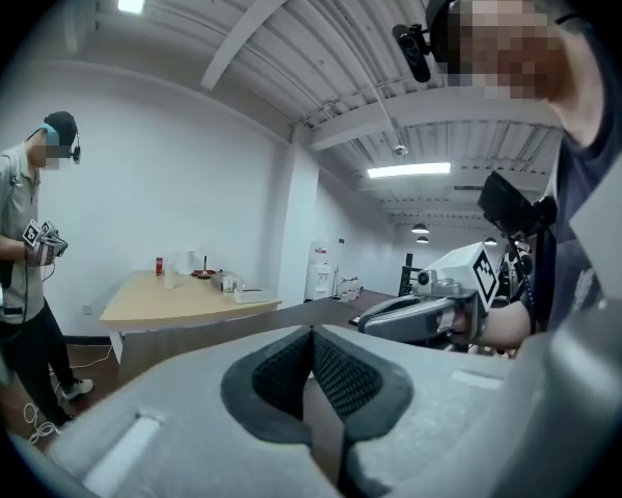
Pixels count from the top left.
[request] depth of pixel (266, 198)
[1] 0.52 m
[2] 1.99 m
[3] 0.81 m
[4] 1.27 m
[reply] [2]
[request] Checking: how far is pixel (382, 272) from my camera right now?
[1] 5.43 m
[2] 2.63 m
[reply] [1]
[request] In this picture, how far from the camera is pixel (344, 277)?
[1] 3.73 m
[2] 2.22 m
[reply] [1]
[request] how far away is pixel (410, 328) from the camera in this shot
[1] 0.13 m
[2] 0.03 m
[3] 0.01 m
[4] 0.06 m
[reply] [1]
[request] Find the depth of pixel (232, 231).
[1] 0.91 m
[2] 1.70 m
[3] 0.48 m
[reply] [2]
